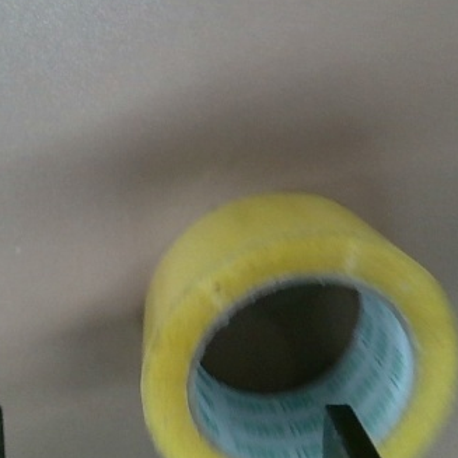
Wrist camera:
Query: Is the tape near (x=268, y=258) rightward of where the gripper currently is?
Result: Yes.
